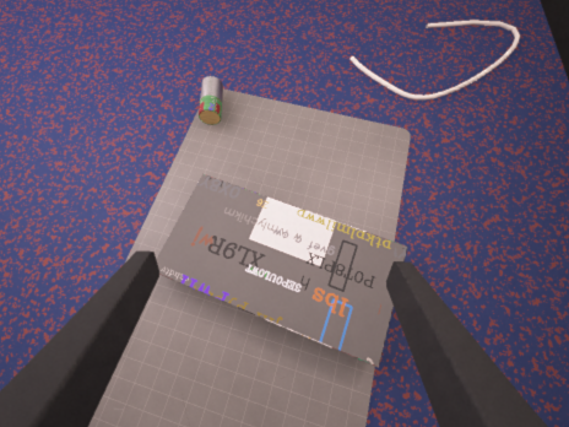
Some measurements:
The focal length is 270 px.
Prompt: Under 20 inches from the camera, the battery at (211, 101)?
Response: Yes

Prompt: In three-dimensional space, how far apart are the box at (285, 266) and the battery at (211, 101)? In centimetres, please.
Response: 20.8

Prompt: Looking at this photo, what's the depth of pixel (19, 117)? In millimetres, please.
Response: 335

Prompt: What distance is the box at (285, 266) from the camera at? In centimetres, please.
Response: 24.2

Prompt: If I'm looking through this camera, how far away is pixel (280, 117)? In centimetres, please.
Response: 33.8

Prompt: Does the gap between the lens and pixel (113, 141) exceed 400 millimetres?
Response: No

